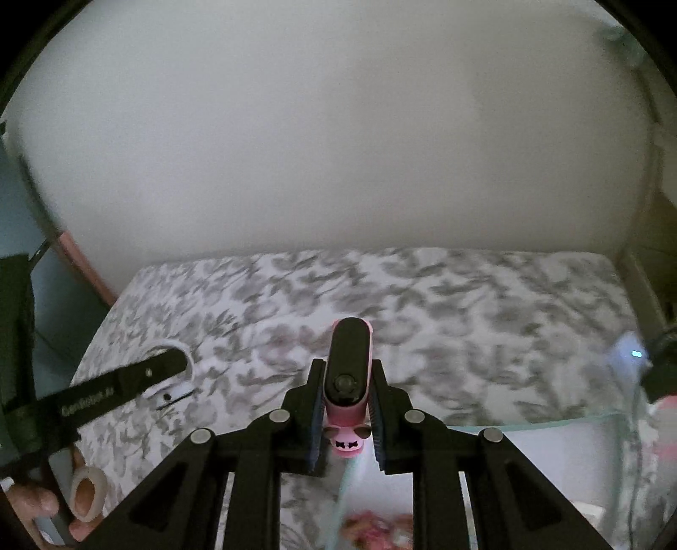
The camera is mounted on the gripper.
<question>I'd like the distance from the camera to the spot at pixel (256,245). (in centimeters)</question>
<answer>53.7 cm</answer>
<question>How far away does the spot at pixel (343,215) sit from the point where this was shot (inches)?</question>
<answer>17.2 in</answer>
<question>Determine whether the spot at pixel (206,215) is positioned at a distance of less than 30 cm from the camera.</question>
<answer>Nope</answer>
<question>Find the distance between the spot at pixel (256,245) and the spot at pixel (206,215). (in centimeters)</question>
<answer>14.1 cm</answer>
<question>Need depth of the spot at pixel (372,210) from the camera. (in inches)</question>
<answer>16.4 in</answer>
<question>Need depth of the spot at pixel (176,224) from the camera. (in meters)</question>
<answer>0.550 m</answer>
